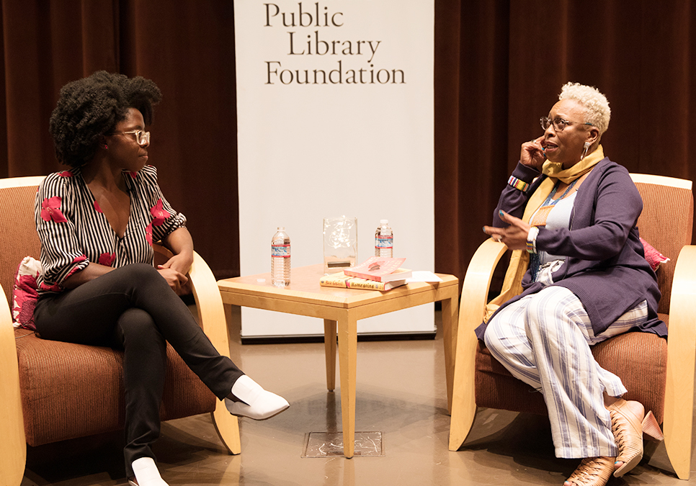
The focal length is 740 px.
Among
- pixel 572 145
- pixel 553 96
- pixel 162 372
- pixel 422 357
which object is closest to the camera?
pixel 162 372

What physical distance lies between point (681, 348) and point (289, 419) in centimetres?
140

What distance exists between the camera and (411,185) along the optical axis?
12.3 ft

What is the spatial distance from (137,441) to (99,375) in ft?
0.71

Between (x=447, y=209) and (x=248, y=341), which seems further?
(x=447, y=209)

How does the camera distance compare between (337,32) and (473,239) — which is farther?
(473,239)

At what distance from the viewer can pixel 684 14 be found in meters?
4.25

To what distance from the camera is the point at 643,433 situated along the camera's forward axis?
2164 millimetres

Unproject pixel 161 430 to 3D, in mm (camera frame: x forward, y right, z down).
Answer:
(2723, -683, 687)

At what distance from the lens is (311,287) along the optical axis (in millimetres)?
2562

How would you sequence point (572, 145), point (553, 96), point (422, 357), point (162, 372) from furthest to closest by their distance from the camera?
point (553, 96) > point (422, 357) > point (572, 145) > point (162, 372)

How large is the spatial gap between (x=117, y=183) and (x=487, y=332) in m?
1.29

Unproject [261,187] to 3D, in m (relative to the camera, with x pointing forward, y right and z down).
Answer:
(3.72, -0.43, -0.28)

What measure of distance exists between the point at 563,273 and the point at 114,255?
4.72ft

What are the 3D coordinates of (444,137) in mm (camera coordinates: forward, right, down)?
(4551, 594, -649)

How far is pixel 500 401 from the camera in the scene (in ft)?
7.67

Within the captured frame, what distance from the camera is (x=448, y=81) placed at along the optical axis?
4523 millimetres

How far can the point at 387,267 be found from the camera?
2.59m

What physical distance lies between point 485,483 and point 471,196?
2773 mm

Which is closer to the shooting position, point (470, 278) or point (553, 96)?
point (470, 278)

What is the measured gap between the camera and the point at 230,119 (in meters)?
4.82

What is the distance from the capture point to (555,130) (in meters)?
2.54

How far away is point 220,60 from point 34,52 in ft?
3.58
